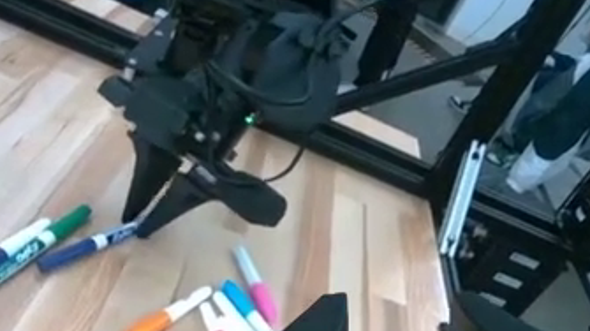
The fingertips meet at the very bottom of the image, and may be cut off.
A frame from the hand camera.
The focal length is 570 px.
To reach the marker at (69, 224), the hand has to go left.
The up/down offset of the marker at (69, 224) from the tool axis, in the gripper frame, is 0.101 m down.
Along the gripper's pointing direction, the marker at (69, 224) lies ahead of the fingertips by 0.328 m.
